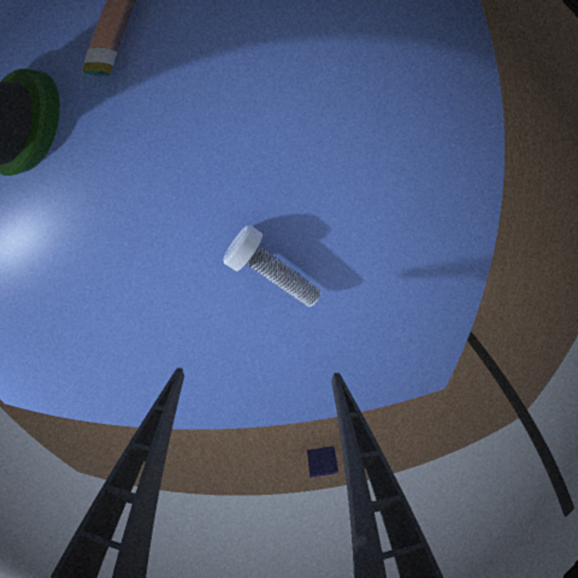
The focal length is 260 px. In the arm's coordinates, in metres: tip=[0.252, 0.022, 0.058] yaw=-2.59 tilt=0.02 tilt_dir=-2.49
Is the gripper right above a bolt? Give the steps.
Bolt: pixel (269, 266)
Spot straight below the gripper: (258, 292)
Error right in the picture ≈ 0.007 m
Error up in the picture ≈ 0.034 m
Picture right, in the arm's axes = (cos(yaw), sin(yaw)) = (cos(-2.59), sin(-2.59)) = (-0.852, -0.524)
Picture up, in the arm's axes = (-sin(yaw), cos(yaw)) = (0.524, -0.852)
Move = error right × picture right + error up × picture up = 0.007 × (-0.852, -0.524) + 0.034 × (0.524, -0.852) = (0.012, -0.033) m
Target = tip + move = (0.252, 0.022) + (0.012, -0.033) = (0.264, -0.011) m
Length of the move = √(0.012² + (-0.033)²) = 0.035 m
Lined up (within 0.02 m)? 0.035 ≥ 0.02, so no
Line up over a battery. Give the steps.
Battery: pixel (110, 40)
Spot straight below the gripper: (258, 292)
Error right in the picture ≈ -0.096 m
Error up in the picture ≈ 0.194 m
Picture right, in the arm's axes = (cos(yaw), sin(yaw)) = (cos(-2.59), sin(-2.59)) = (-0.852, -0.524)
Picture up, in the arm's axes = (-sin(yaw), cos(yaw)) = (0.524, -0.852)
Move = error right × picture right + error up × picture up = -0.096 × (-0.852, -0.524) + 0.194 × (0.524, -0.852) = (0.183, -0.115) m
Target = tip + move = (0.252, 0.022) + (0.183, -0.115) = (0.435, -0.093) m
Length of the move = √(0.183² + (-0.115)²) = 0.216 m
Lined up already (within 0.02 m)? 0.216 ≥ 0.02, so no
